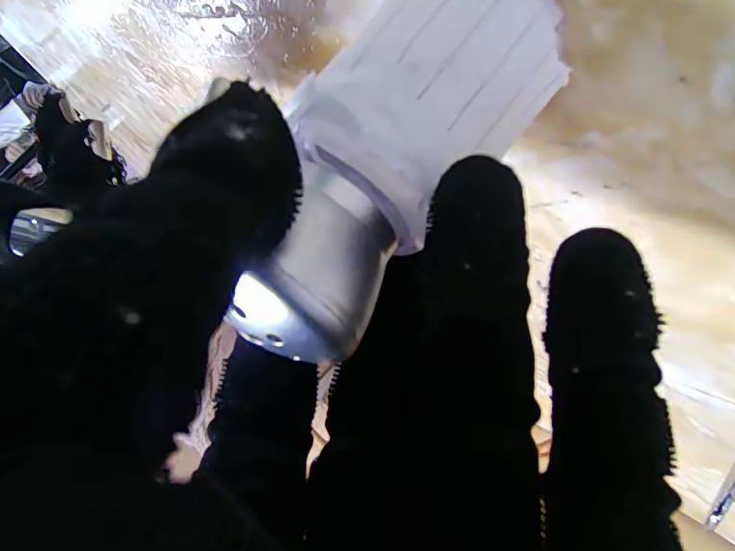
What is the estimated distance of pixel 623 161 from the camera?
0.14 metres

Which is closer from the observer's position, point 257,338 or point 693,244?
point 257,338

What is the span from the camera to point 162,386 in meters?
0.06

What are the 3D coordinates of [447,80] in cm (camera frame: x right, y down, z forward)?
(1.6, -4.1, 11.2)

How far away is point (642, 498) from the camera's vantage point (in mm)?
101

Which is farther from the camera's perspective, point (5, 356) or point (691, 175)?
point (691, 175)

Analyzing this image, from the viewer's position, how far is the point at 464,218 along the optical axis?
0.321 feet

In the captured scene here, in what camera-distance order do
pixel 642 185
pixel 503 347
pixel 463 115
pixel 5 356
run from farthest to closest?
pixel 642 185 > pixel 463 115 > pixel 503 347 > pixel 5 356

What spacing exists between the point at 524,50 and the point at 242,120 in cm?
6.7

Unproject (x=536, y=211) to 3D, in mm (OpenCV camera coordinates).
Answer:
(55, -21, 178)

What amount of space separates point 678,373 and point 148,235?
7.93 inches

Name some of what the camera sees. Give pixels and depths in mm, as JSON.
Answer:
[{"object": "white shaker", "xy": [433, 76], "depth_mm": 112}]

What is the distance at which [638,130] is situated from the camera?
127 mm

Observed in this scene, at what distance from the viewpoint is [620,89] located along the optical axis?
4.76 inches

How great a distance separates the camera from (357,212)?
10.6 cm

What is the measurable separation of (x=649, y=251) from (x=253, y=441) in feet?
0.40

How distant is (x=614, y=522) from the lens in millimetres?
98

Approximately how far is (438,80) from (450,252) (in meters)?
0.04
